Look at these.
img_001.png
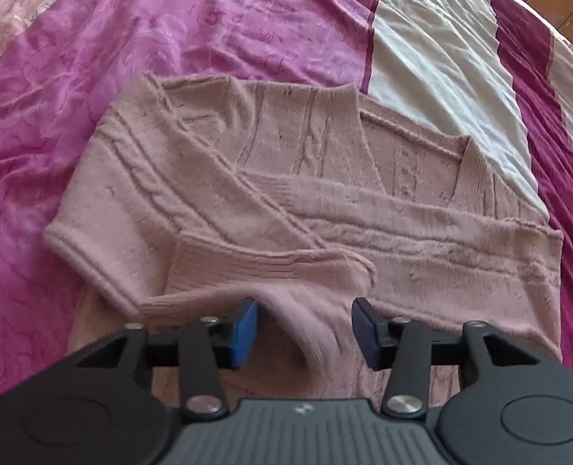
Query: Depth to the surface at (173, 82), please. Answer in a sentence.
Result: From the lens, the surface at (173, 82) is about 0.284 meters away.
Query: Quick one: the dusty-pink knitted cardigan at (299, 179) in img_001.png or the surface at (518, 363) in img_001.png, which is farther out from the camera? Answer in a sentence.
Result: Comparing how far the surface at (518, 363) in img_001.png and the dusty-pink knitted cardigan at (299, 179) in img_001.png are from the camera, the farther is the dusty-pink knitted cardigan at (299, 179) in img_001.png.
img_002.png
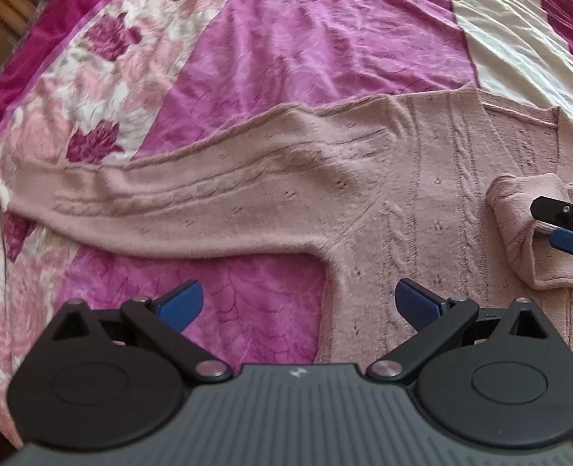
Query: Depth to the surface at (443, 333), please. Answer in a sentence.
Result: The estimated depth of the surface at (443, 333) from the camera is 0.073 meters.
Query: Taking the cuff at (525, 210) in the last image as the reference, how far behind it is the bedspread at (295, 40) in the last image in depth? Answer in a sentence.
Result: The depth of the bedspread at (295, 40) in the last image minus the depth of the cuff at (525, 210) in the last image comes out to 0.143 meters.
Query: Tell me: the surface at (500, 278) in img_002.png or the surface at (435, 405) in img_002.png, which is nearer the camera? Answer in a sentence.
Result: Comparing how far the surface at (500, 278) in img_002.png and the surface at (435, 405) in img_002.png are from the camera, the nearer is the surface at (435, 405) in img_002.png.
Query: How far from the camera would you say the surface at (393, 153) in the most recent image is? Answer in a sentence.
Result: The surface at (393, 153) in the most recent image appears at a camera distance of 0.288 meters.
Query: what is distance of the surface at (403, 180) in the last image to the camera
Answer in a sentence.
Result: The estimated depth of the surface at (403, 180) in the last image from the camera is 0.279 meters.
